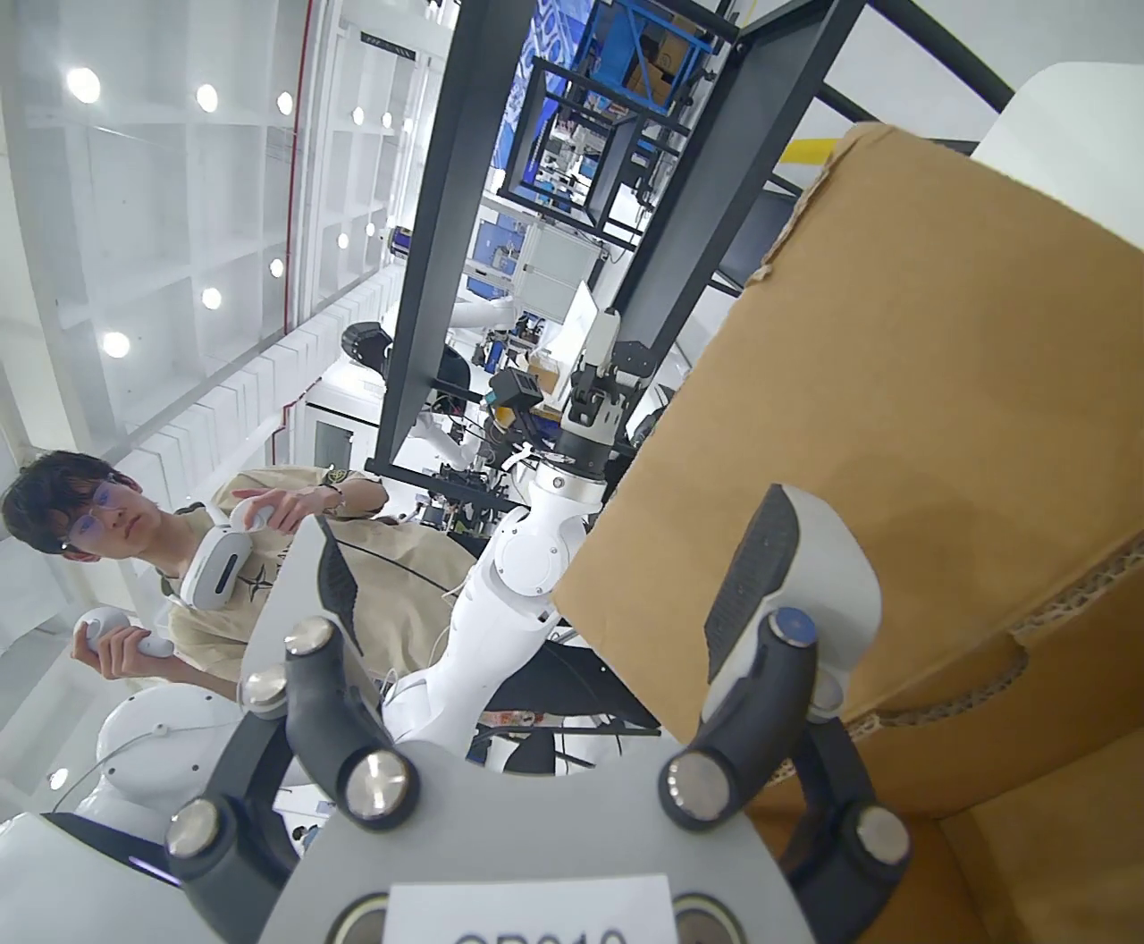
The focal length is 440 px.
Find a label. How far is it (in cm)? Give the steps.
Location: (629, 909)
Opposite edges: (388, 909), (672, 909)
Size in the image = 672 - 388 = 284 px
Real size ~ 3.6 cm
Distance = focal length * real size / size in the image = 440 * 3.6 / 284 = 5.6 cm
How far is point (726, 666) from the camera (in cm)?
8.0
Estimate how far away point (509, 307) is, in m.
1.362
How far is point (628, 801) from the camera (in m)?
0.062
